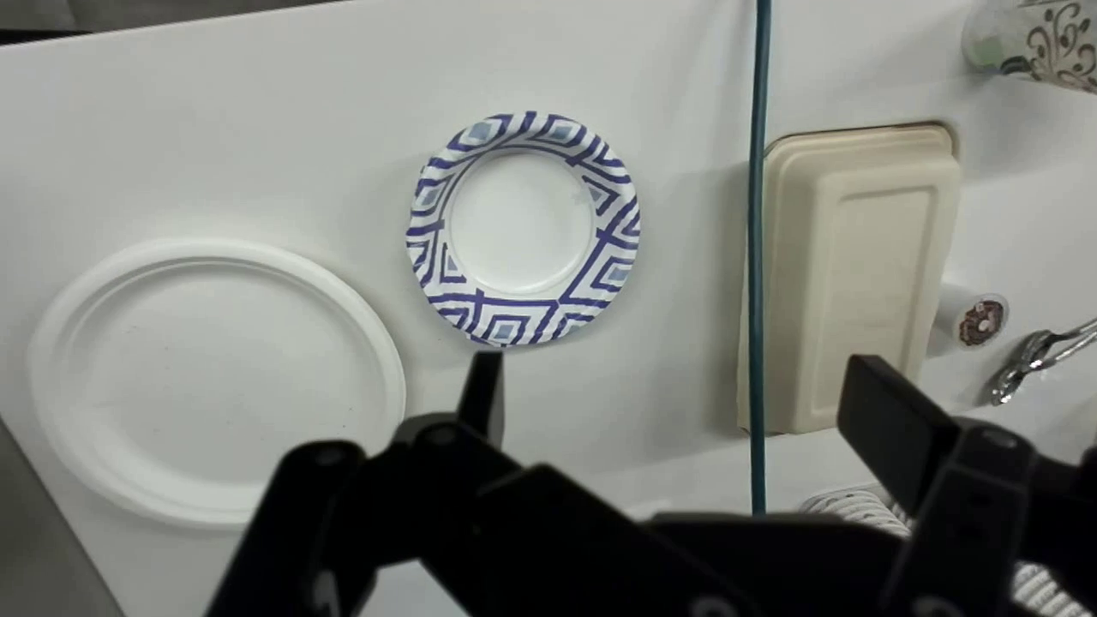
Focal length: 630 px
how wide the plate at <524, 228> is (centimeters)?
Approximately 14.9 centimeters
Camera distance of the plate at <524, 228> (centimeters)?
Approximately 42.9 centimeters
